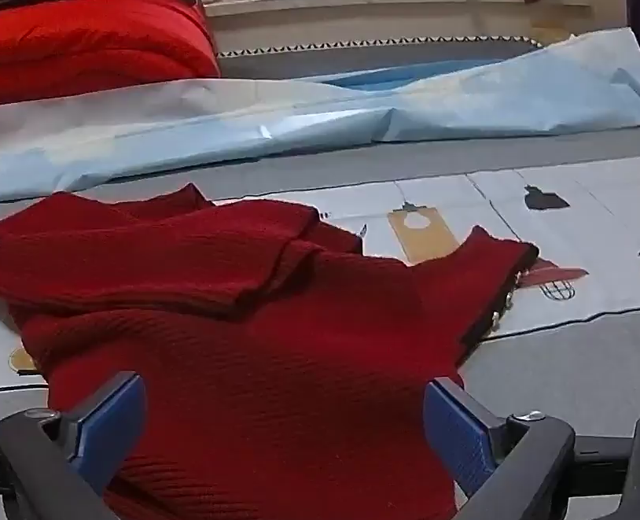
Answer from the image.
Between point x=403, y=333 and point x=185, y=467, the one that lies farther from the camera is point x=403, y=333.
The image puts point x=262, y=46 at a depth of 143 centimetres.
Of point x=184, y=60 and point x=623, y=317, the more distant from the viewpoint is point x=184, y=60.
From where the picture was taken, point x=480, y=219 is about 66 centimetres away.
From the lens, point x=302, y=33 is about 142 centimetres away.
